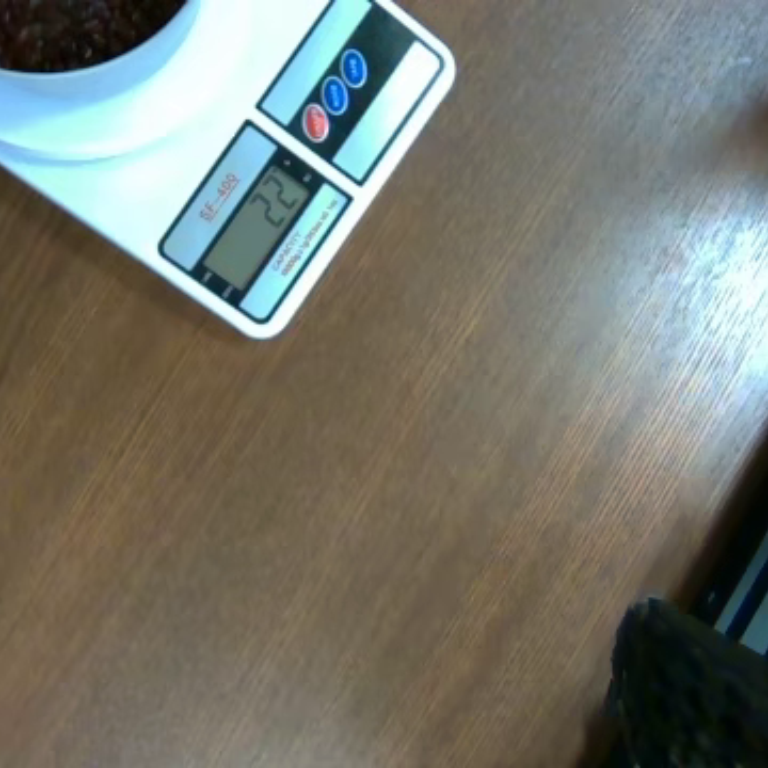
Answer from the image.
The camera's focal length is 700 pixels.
Prompt: Measure the gap from the fingertips to the white bowl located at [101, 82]. Report lengths in mm.
Response: 214

Prompt: Measure the gap from the fingertips to the scale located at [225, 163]. Report lengths in mm.
Response: 233

